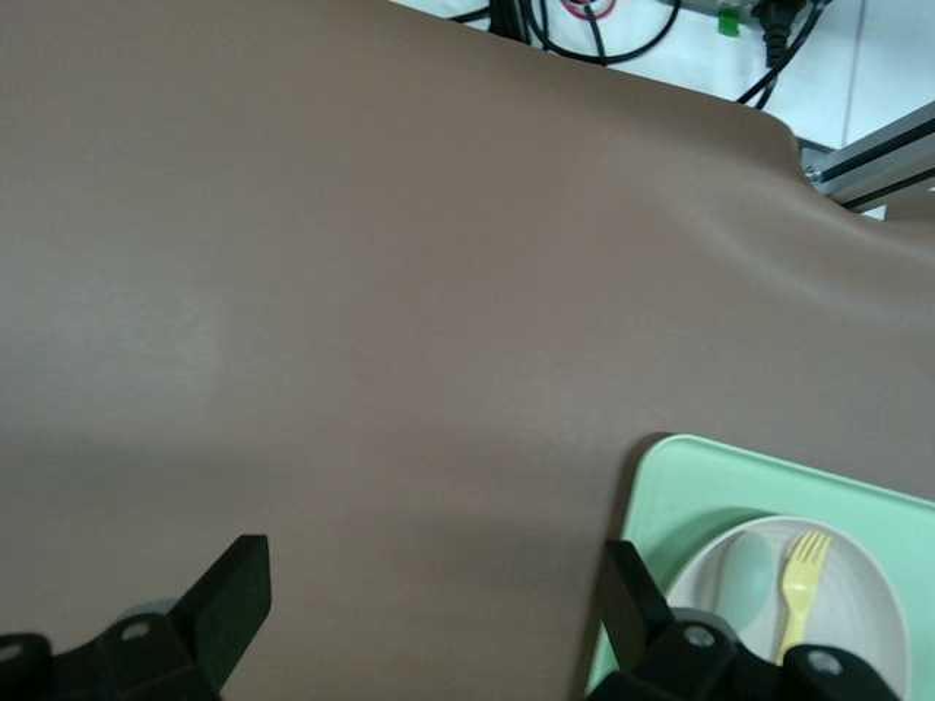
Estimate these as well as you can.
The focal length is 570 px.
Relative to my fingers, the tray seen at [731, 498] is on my right.
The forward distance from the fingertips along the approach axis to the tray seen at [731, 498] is 233 mm.
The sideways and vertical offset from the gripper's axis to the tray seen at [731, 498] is 194 mm to the right and 60 mm down.
